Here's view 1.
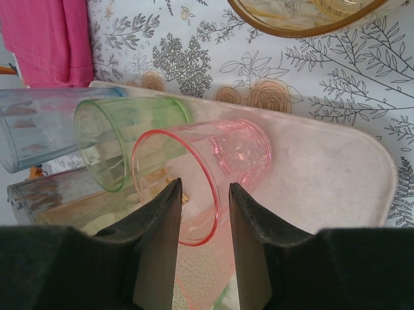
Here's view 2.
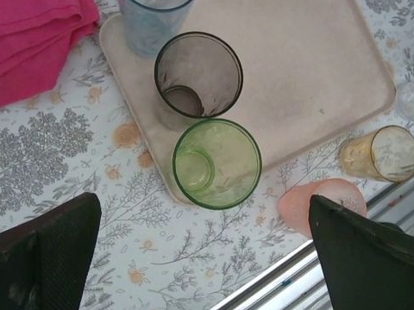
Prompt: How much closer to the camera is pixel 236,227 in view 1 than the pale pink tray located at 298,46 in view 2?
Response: 15.4 inches.

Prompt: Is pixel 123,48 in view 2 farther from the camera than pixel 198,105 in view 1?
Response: Yep.

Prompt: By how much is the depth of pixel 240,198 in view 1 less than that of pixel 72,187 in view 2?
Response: 11.7 inches.

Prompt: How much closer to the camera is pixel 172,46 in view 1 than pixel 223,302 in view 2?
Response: 7.1 inches.

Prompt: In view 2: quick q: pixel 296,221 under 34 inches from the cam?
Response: Yep.

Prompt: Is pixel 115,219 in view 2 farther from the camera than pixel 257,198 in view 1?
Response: Yep.

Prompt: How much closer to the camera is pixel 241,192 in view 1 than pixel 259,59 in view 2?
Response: 14.1 inches.

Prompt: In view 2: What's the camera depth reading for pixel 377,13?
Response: Around 21.2 inches.

